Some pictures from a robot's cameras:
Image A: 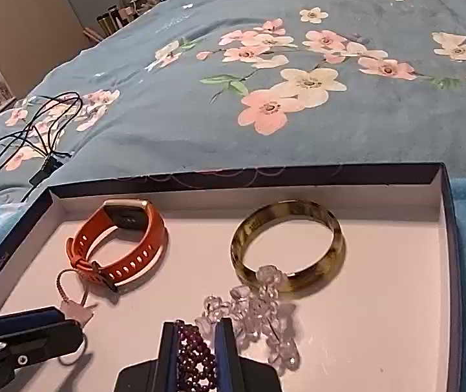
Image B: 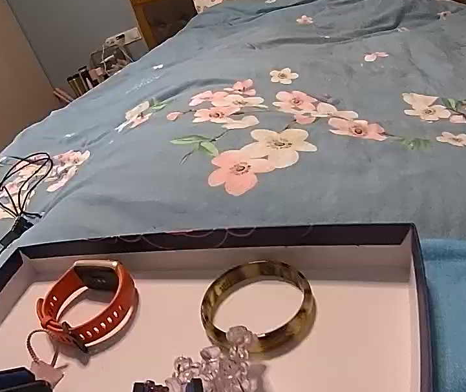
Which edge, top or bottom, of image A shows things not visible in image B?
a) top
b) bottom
b)
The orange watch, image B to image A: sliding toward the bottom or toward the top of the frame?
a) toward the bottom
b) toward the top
b)
